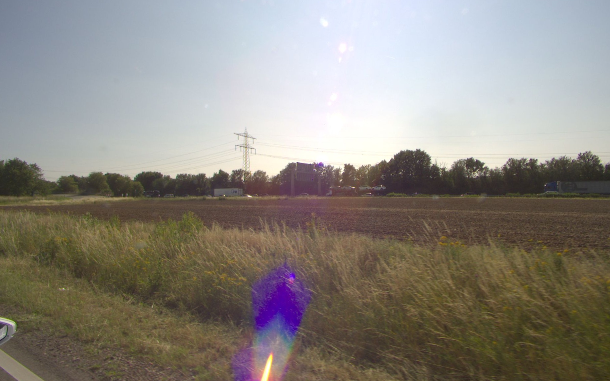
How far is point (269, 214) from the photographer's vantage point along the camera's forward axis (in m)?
18.9

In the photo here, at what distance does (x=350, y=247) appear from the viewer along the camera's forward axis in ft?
19.5

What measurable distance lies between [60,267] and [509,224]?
14502 millimetres

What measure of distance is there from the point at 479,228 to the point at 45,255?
13.0 m

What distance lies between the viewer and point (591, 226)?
12.5 metres

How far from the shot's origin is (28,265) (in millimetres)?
7461

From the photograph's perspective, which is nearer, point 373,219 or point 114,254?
point 114,254

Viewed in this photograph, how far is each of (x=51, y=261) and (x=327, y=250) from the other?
6.69 m

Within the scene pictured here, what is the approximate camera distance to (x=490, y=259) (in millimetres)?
4917

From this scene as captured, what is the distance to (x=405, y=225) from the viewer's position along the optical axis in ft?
41.5

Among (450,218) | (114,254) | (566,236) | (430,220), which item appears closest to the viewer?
(114,254)

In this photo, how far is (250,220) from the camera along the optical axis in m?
15.1

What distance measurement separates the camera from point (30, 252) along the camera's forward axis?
860 centimetres

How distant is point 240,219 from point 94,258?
8.86 m

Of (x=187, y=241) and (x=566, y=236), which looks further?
(x=566, y=236)

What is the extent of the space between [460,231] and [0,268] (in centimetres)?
1239

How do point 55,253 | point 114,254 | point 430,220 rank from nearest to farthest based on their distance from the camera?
point 114,254 → point 55,253 → point 430,220

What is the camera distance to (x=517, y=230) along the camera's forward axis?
36.0 feet

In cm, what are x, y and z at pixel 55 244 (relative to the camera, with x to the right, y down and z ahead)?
(-630, 132, 816)

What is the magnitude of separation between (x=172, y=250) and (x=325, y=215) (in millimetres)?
10827

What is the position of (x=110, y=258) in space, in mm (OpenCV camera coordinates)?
(-4005, 1345, 6654)

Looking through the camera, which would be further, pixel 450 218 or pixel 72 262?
pixel 450 218

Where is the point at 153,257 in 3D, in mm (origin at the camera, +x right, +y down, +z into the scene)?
(-3225, 1373, 6901)
